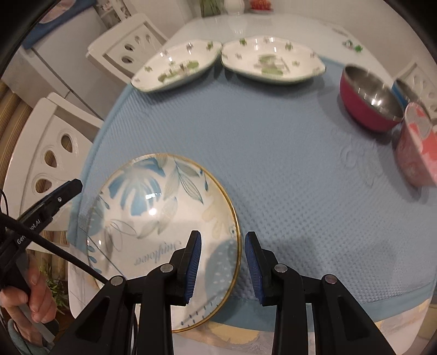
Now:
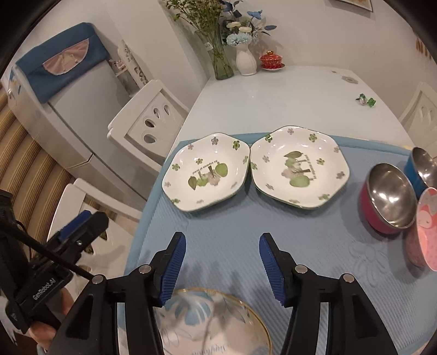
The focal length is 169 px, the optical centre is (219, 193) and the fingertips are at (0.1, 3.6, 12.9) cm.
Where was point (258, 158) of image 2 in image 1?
[230, 54]
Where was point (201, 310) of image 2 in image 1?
[150, 190]
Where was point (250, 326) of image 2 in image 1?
[210, 208]
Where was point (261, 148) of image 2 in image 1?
[234, 47]
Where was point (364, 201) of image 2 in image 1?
[344, 88]
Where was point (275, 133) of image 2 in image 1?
[250, 39]
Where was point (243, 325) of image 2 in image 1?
[201, 208]
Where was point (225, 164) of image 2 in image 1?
[196, 61]
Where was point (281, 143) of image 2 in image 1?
[256, 47]
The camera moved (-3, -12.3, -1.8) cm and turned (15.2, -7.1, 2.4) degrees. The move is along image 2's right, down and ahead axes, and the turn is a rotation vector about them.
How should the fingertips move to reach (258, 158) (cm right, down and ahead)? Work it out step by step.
Match in image 1: (230, 54)
Lens distortion: too large to triangulate
Estimated depth ≈ 30.3 cm
Right of the camera ≈ 7.2 cm
Down from the camera ≈ -6.4 cm
Offset = (right, down, depth) − fingertips = (7.2, -6.4, 30.3) − (0.1, 3.6, 12.9) = (7.1, -10.0, 17.4) cm
Between the fingers? no
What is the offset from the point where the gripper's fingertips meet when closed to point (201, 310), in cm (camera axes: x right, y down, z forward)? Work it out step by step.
Match in image 1: (150, 190)
Lens distortion: too large to triangulate
Estimated depth ≈ 21.0 cm
Right of the camera ≈ -2.7 cm
Down from the camera ≈ 17.6 cm
Offset = (right, down, depth) − fingertips = (-2.7, 17.6, 21.0) − (0.1, 3.6, 12.9) = (-2.8, 14.0, 8.1) cm
Between the fingers? no
